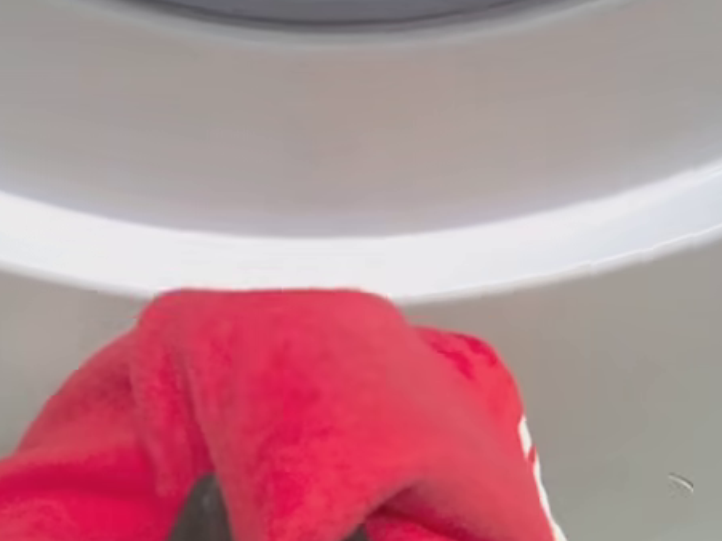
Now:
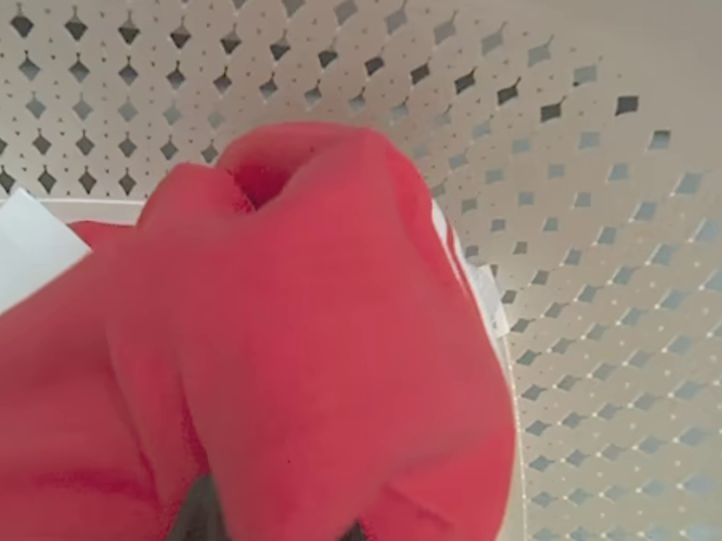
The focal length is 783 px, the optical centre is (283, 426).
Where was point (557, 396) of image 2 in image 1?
out of view
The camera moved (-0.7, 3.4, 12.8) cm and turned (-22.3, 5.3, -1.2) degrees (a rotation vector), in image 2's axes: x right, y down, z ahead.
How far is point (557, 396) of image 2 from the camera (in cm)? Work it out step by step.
Same point in image 1: out of view, so can't triangulate
Depth ≈ 22.3 cm
